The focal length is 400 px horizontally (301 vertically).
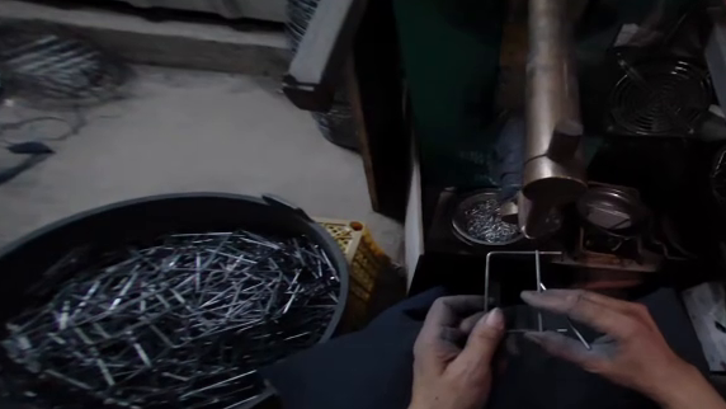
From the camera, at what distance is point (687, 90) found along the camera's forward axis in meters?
0.420

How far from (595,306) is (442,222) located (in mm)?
638

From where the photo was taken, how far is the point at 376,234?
115.6cm

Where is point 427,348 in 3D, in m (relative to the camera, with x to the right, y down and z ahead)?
(0.042, 0.140, 0.303)

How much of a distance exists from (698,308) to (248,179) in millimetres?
1188

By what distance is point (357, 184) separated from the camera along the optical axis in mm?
1272

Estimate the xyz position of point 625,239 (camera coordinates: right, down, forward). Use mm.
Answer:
(526, 98, 729)

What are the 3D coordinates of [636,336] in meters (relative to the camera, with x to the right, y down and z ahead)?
(0.183, 0.129, 0.238)

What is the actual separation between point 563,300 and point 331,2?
0.390 meters

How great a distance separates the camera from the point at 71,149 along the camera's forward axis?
4.819 ft

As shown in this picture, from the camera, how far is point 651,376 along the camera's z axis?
23.6 cm

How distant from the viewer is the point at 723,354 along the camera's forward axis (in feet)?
1.758

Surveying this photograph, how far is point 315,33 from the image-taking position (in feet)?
1.278

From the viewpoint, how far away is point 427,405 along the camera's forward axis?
279mm

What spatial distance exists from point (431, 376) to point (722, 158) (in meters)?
0.732

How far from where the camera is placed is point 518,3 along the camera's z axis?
384 mm
